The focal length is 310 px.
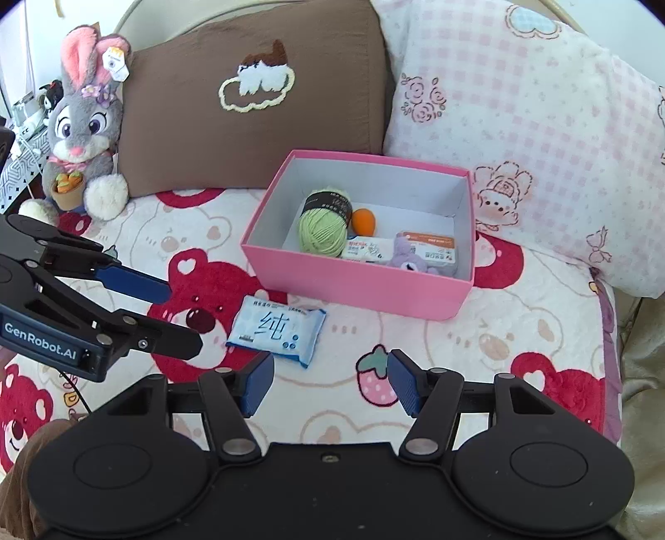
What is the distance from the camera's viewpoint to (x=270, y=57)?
0.384 m

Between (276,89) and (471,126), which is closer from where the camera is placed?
(471,126)

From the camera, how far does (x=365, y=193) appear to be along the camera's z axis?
1.692 ft

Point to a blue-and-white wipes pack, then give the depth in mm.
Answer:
(277,330), 411 mm

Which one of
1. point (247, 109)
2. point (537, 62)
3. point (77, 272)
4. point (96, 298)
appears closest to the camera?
point (77, 272)

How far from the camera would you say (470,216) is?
1.255 ft

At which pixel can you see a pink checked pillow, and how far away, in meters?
(520, 104), 0.306 meters

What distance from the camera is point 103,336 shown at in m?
0.098

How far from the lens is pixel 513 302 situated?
16.13 inches

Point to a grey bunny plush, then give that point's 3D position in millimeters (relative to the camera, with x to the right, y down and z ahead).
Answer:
[83,133], at (-538, -339, 453)

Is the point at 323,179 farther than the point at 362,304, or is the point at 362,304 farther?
the point at 323,179

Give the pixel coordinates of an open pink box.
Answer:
(358, 283)

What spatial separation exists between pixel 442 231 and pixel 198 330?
0.421m

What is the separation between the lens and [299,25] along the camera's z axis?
1.129ft

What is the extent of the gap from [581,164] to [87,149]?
3.087 feet

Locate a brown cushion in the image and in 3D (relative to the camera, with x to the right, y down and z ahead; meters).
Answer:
(249, 104), at (-0.131, -0.303, 0.435)

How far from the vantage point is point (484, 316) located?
404 mm

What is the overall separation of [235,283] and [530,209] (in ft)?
1.607

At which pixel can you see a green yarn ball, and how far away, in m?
(322, 233), 0.429 m

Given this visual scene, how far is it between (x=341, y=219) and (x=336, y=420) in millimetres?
275

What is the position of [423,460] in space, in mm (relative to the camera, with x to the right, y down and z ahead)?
(18, 33, 51)

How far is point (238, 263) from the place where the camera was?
49.5 centimetres

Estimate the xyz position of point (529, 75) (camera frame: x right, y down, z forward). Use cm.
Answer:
(26.4, -28.0, 27.1)
